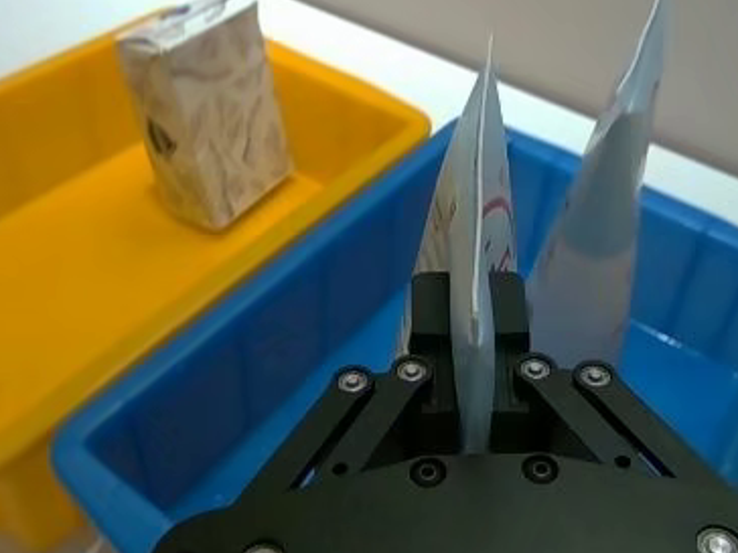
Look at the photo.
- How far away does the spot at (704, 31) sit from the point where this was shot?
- About 384 millimetres
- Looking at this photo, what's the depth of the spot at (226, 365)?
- About 285 millimetres
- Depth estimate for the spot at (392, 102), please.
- About 374 millimetres
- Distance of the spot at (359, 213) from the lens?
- About 318 millimetres
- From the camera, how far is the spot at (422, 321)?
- About 161 millimetres
